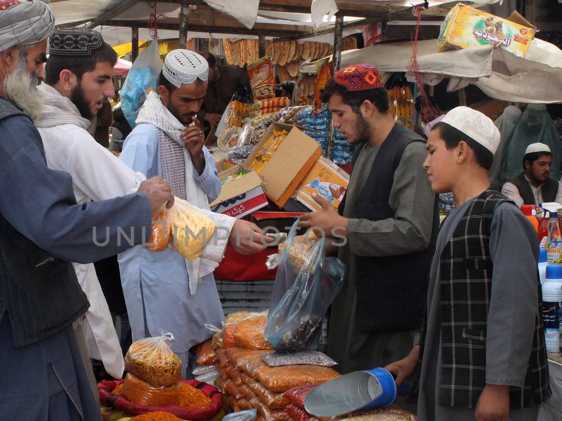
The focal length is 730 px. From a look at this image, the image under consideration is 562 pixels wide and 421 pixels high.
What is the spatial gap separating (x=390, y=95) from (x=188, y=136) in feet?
10.8

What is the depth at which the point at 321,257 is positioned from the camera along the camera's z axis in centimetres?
323

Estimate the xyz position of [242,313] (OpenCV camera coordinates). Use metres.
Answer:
(-0.19, 0.53, 3.71)

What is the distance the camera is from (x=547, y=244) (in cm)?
337

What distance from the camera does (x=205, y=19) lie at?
6.91 meters

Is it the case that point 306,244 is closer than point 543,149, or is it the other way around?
point 306,244

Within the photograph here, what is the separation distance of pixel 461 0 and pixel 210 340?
2.81 meters

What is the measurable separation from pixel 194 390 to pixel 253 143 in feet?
9.38

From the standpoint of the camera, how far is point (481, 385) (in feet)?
8.01

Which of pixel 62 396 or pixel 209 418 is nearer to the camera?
pixel 62 396

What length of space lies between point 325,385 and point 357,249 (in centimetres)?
88

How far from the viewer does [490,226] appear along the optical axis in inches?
96.5

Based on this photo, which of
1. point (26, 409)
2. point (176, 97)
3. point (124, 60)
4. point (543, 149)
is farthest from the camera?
point (124, 60)

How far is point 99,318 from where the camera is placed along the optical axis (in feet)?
10.7

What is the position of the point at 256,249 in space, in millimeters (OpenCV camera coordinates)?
(-86, 138, 2581)

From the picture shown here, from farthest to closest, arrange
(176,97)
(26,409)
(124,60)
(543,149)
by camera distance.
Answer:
(124,60) → (543,149) → (176,97) → (26,409)

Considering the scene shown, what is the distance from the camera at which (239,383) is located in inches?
124

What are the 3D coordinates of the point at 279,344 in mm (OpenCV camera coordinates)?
(-8, 571, 3110)

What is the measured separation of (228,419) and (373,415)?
24.3 inches

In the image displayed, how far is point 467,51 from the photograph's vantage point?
5.14 m

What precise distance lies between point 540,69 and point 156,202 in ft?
15.4

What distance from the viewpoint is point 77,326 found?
2415 mm
